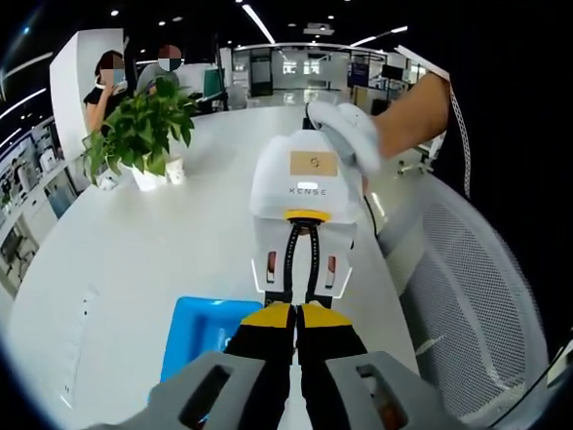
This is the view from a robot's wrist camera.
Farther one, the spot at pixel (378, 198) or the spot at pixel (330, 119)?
The spot at pixel (378, 198).

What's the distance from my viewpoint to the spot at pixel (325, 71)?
4.68 metres.

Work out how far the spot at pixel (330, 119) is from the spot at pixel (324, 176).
0.04 metres.

